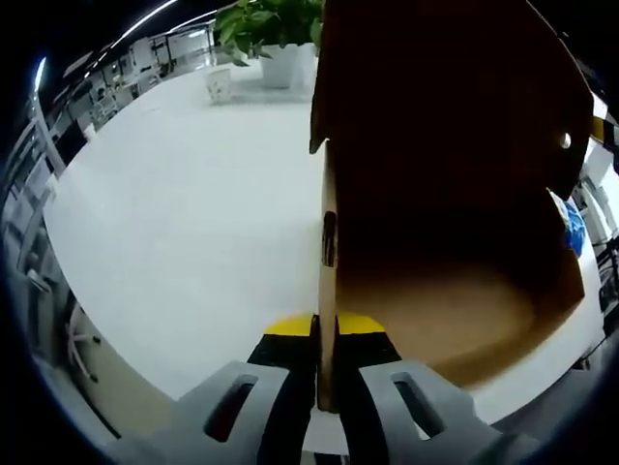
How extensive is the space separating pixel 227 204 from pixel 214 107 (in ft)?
1.145

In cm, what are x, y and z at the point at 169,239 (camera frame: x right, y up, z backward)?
(-16.6, -1.7, -18.6)

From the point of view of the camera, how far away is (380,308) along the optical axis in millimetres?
154

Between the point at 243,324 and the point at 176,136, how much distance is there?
1.286ft

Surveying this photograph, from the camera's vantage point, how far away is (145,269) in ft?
0.533

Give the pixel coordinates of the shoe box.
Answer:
(455, 291)

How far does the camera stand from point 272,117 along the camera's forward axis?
335 millimetres

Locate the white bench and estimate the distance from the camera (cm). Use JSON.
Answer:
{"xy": [184, 223], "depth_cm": 19.9}

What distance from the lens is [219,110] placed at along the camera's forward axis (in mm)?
373

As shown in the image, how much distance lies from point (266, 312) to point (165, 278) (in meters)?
0.113

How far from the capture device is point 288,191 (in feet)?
0.746

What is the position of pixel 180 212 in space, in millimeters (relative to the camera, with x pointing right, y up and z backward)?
(-166, 14, -208)

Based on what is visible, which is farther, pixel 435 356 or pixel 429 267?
pixel 429 267

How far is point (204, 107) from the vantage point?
0.401 meters

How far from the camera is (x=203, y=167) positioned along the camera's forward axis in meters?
0.255

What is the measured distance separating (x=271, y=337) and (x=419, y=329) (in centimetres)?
12.8

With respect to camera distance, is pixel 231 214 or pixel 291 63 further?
pixel 291 63

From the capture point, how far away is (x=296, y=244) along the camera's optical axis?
7.43 inches

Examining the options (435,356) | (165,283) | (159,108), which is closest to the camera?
(435,356)
